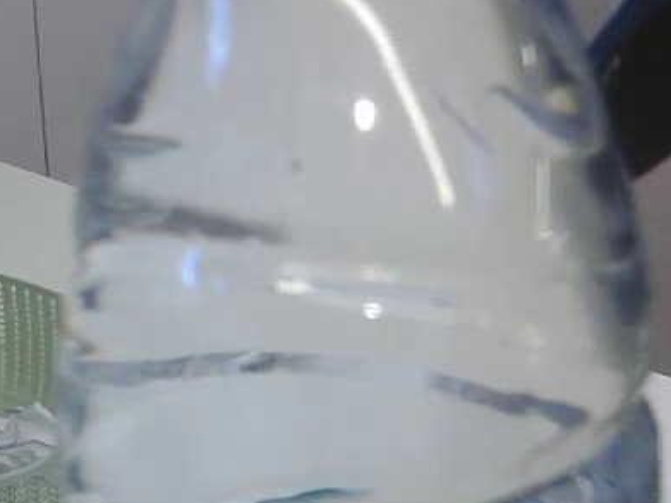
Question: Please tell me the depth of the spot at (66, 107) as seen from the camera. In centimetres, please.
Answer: 138.6

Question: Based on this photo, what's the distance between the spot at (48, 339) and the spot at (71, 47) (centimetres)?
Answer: 91.3

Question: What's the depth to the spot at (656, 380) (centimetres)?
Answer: 68.2

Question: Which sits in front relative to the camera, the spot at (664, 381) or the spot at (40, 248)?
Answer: spot at (664, 381)

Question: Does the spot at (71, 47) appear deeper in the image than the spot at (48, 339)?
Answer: yes

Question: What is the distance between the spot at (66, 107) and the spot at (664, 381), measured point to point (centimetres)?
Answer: 105.1

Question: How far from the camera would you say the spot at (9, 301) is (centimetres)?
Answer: 56.3

